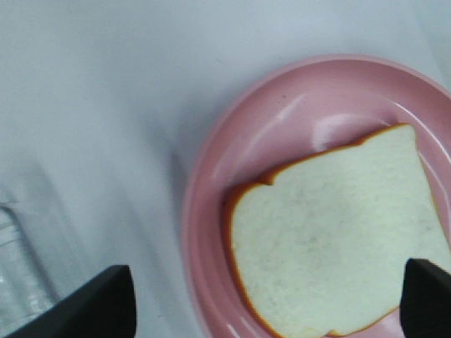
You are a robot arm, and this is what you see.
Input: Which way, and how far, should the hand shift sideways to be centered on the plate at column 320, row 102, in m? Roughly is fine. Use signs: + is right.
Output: 0.04
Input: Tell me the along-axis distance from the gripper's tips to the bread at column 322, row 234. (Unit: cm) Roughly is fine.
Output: 10
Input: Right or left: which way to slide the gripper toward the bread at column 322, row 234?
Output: right
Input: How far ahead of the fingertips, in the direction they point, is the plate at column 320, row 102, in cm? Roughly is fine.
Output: 15
